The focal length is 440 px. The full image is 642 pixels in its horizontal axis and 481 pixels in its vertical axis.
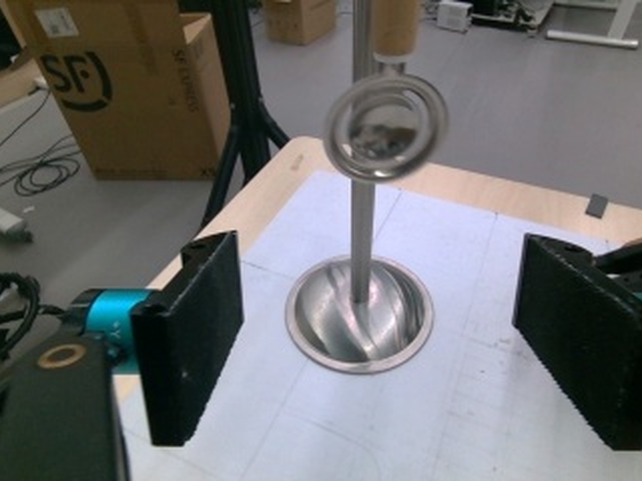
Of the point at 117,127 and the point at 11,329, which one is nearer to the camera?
the point at 11,329

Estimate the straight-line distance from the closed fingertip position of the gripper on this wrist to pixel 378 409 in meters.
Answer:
0.289

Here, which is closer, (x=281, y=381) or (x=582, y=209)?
(x=281, y=381)

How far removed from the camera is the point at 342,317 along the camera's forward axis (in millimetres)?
432

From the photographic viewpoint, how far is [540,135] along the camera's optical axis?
1.897 meters

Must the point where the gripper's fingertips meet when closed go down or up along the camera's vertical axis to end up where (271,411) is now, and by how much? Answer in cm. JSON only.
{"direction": "down", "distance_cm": 13.9}

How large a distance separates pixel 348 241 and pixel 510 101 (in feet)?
6.577

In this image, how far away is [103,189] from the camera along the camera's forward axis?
1.792m

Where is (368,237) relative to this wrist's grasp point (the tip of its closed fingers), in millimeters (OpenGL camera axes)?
(27, 9, -264)

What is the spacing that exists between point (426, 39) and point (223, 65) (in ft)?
6.435

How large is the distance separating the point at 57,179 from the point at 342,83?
149.7 cm

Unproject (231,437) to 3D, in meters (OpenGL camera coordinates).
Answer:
(-0.072, -0.160, -0.352)

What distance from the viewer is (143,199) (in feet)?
5.677

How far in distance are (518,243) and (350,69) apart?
2.321 m

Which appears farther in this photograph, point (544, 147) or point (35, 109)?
point (35, 109)

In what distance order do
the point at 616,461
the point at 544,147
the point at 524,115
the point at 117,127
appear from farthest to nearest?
the point at 524,115, the point at 544,147, the point at 117,127, the point at 616,461

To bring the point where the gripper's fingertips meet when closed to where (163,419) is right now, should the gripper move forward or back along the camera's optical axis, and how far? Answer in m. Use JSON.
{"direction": "back", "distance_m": 0.031}

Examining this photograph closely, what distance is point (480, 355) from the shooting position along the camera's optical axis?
39.6 centimetres

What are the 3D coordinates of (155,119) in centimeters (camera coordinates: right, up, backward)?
(-60.5, 44.5, -160.5)

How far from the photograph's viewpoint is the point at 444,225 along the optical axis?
52.3 cm

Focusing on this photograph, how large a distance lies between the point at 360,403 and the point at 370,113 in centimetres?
24.5

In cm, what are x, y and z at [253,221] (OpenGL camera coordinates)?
(-8.7, 2.5, -57.2)

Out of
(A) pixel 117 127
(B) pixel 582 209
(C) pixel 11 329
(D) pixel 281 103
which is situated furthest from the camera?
(D) pixel 281 103

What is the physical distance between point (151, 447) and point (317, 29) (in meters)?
3.032

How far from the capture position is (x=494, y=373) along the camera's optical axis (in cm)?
38.2

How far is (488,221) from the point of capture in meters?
0.522

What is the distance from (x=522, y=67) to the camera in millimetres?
2460
